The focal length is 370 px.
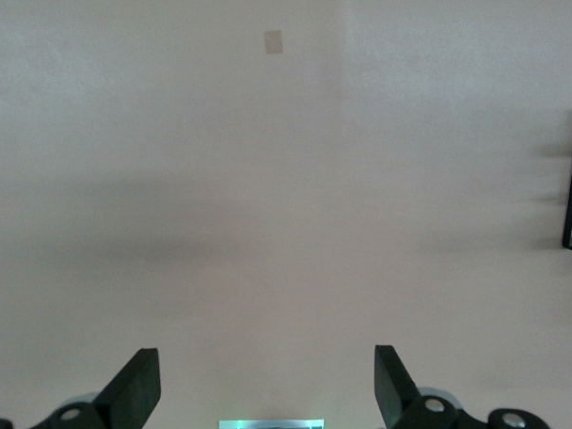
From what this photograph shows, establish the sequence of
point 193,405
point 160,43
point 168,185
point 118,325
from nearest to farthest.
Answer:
point 160,43
point 168,185
point 118,325
point 193,405

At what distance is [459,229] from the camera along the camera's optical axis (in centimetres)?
57.9

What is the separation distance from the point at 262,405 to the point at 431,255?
0.401 m

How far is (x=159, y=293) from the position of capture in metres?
0.593

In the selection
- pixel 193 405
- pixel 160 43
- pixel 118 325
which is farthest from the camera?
pixel 193 405

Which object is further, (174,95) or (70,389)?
(70,389)

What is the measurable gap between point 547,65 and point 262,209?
46.5cm

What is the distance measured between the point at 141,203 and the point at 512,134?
0.571 m

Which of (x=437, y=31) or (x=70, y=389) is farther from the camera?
(x=70, y=389)

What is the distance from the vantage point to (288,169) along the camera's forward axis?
1.797ft

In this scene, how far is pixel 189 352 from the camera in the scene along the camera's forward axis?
24.51 inches

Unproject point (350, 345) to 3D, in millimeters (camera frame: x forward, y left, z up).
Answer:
(628, -112, -227)

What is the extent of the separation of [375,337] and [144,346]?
0.395 meters

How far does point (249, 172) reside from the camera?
0.547m

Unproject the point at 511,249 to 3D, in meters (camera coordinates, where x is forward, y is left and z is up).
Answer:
(0.590, -0.371, -0.058)

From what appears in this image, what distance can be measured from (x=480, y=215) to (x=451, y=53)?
0.252 metres

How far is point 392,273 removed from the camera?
0.595 metres

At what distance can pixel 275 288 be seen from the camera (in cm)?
59.6

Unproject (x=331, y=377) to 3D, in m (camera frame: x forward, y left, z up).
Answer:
(0.643, -0.081, -0.290)

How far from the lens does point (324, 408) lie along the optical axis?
0.660 metres

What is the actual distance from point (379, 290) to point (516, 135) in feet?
1.048

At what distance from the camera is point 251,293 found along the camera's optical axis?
1.960ft
